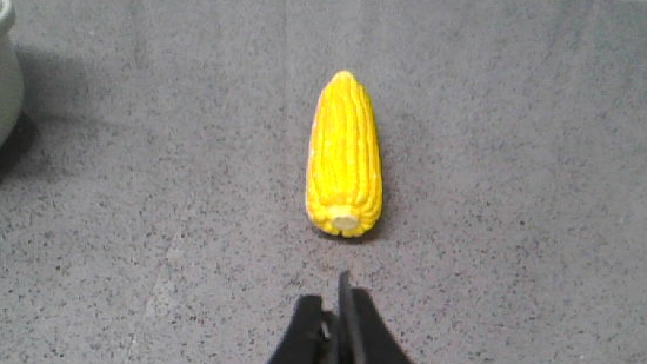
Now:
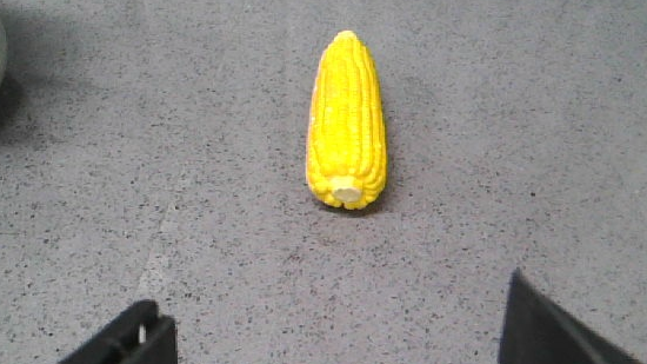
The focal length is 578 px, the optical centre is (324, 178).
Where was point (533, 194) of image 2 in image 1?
[522, 223]
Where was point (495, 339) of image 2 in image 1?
[487, 360]
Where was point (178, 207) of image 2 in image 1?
[184, 236]
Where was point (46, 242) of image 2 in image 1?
[58, 268]
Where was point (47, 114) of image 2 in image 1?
[60, 149]
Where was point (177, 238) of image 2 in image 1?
[182, 265]
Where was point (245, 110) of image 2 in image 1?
[247, 144]
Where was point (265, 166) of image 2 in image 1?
[266, 197]
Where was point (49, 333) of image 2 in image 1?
[61, 355]
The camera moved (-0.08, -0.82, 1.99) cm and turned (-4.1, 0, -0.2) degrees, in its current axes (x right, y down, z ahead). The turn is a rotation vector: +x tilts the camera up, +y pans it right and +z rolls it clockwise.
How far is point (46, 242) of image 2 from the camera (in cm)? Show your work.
In image 1: (58, 268)
Lens distortion: small
Corrected for the turn = (58, 268) rotated by (4.1, 0, 0.2) degrees = (60, 225)
Shift in y = 225 - 242 = -17 px
Pixels from centre = 225 - 178 = 47 px
Depth = (focal length · move down - pixels from centre · move ahead) / shift = (578 · (-0.82) - 47 · 1.99) / (-17) = (-473.96 - 93.53) / (-17) = -567.49 / (-17) = 33.4 cm
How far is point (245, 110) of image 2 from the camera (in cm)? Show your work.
In image 1: (247, 144)
Lens distortion: small
Corrected for the turn = (247, 144) rotated by (4.1, 0, 0.2) degrees = (247, 102)
Shift in y = 102 - 110 = -8 px, too small to triangulate
Depth by eye ≈ 43.8 cm
